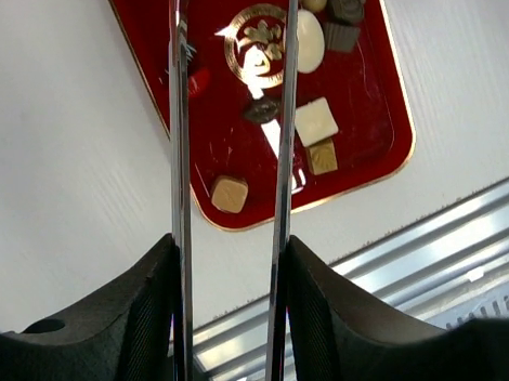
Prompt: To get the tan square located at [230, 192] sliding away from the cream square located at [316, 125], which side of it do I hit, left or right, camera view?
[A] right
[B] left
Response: A

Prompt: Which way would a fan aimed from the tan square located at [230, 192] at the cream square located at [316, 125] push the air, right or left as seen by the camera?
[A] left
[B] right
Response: B

